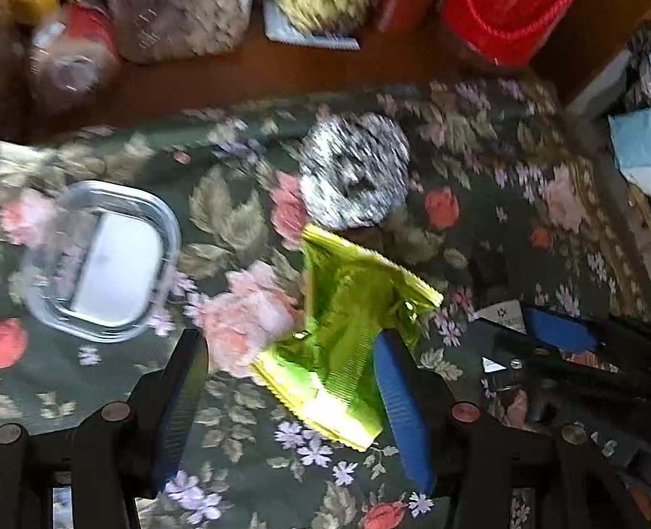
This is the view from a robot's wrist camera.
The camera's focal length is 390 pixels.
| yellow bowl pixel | Not visible |
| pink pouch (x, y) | Pink pouch not found |
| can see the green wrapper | Yes |
